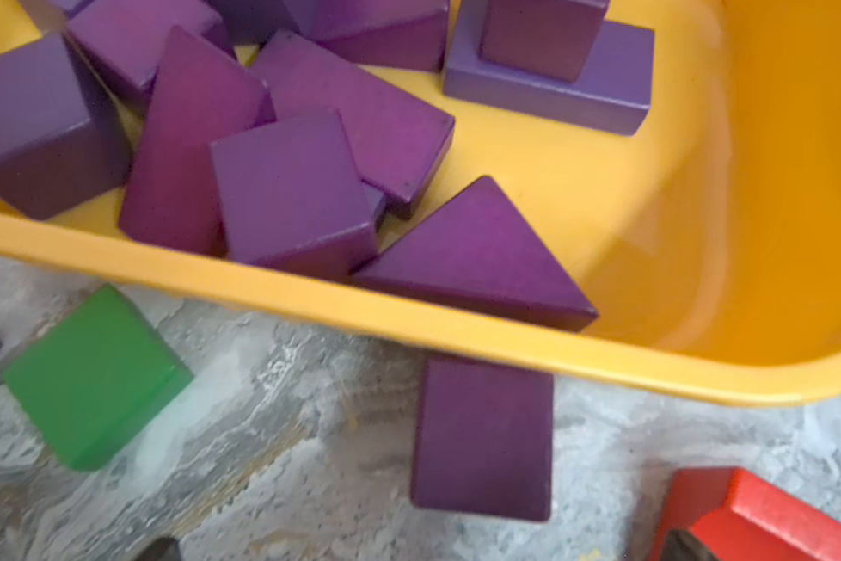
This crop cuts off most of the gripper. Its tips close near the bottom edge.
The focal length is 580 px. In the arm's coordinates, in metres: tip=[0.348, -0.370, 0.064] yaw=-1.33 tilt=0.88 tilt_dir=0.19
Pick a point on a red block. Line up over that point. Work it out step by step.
Red block: at (758, 546)
Spot straight below the gripper: (412, 539)
Error right in the image ≈ 0.072 m
Error up in the image ≈ 0.000 m
Image right, in the arm's axes = (cos(yaw), sin(yaw)) = (cos(-1.33), sin(-1.33)) = (0.238, -0.971)
Image up, in the arm's axes = (-sin(yaw), cos(yaw)) = (0.971, 0.238)
Move = error right · image right + error up · image up = 0.072 · (0.238, -0.971) + 0.000 · (0.971, 0.238) = (0.017, -0.070) m
Goal = tip + move = (0.348, -0.370) + (0.017, -0.070) = (0.365, -0.440) m
Length of the move = √(0.017² + (-0.070)²) = 0.072 m
Lined up to begin with (within 0.02 m)? 0.072 ≥ 0.02, so no
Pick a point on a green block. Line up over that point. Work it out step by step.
Green block: at (96, 376)
Spot straight below the gripper: (412, 539)
Error right in the image ≈ -0.075 m
Error up in the image ≈ 0.033 m
Image right, in the arm's axes = (cos(yaw), sin(yaw)) = (cos(-1.33), sin(-1.33)) = (0.238, -0.971)
Image up, in the arm's axes = (-sin(yaw), cos(yaw)) = (0.971, 0.238)
Move = error right · image right + error up · image up = -0.075 · (0.238, -0.971) + 0.033 · (0.971, 0.238) = (0.014, 0.081) m
Goal = tip + move = (0.348, -0.370) + (0.014, 0.081) = (0.362, -0.289) m
Length of the move = √(0.014² + 0.081²) = 0.082 m
Lined up to begin with (within 0.02 m)? 0.082 ≥ 0.02, so no
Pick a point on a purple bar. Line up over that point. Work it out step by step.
Purple bar: at (486, 436)
Spot straight below the gripper: (412, 539)
Error right in the image ≈ 0.014 m
Error up in the image ≈ 0.020 m
Image right, in the arm's axes = (cos(yaw), sin(yaw)) = (cos(-1.33), sin(-1.33)) = (0.238, -0.971)
Image up, in the arm's axes = (-sin(yaw), cos(yaw)) = (0.971, 0.238)
Move = error right · image right + error up · image up = 0.014 · (0.238, -0.971) + 0.020 · (0.971, 0.238) = (0.023, -0.009) m
Goal = tip + move = (0.348, -0.370) + (0.023, -0.009) = (0.371, -0.379) m
Length of the move = √(0.023² + (-0.009)²) = 0.025 m
Lined up to begin with (within 0.02 m)? 0.025 ≥ 0.02, so no
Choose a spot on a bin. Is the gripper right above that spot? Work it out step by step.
Bin: at (810, 82)
Spot straight below the gripper: (412, 539)
Error right in the image ≈ 0.102 m
Error up in the image ≈ 0.102 m
Image right, in the arm's axes = (cos(yaw), sin(yaw)) = (cos(-1.33), sin(-1.33)) = (0.238, -0.971)
Image up, in the arm's axes = (-sin(yaw), cos(yaw)) = (0.971, 0.238)
Move = error right · image right + error up · image up = 0.102 · (0.238, -0.971) + 0.102 · (0.971, 0.238) = (0.123, -0.075) m
Goal = tip + move = (0.348, -0.370) + (0.123, -0.075) = (0.471, -0.445) m
Length of the move = √(0.123² + (-0.075)²) = 0.144 m
Lined up (within 0.02 m)? 0.144 ≥ 0.02, so no
